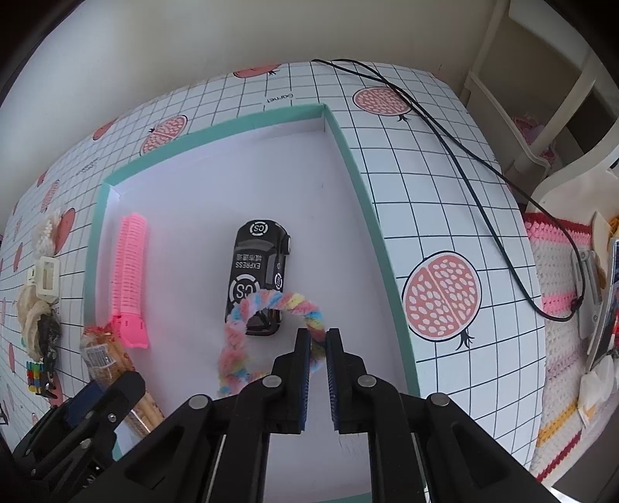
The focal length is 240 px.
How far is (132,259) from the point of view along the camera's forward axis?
144mm

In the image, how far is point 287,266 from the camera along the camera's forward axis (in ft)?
0.52

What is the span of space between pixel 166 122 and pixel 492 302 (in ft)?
1.31

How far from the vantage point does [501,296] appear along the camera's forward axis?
149 mm

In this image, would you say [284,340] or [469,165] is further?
[469,165]

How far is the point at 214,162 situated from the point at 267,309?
145mm

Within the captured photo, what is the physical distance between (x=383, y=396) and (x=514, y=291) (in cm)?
17.2

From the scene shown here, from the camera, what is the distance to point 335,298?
0.497ft

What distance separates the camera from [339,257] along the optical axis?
6.23 inches

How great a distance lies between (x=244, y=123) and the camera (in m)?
0.17

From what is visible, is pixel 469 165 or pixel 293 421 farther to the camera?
pixel 469 165

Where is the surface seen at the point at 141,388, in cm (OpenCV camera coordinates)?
(-10.6, 7.1, 10.5)

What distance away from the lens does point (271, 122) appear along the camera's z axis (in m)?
0.17

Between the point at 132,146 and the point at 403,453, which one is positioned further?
the point at 132,146

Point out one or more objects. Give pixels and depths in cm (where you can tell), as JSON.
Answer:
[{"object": "black cable", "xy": [464, 170]}, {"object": "crochet cushion", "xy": [557, 290]}, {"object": "box", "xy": [371, 216], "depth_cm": 13.8}, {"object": "black toy car", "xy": [255, 263], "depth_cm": 12.8}, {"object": "packet", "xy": [101, 354]}]

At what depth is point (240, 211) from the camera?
16.9 centimetres

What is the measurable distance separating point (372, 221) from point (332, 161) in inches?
2.93

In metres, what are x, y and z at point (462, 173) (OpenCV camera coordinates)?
(0.128, -0.086, 0.164)
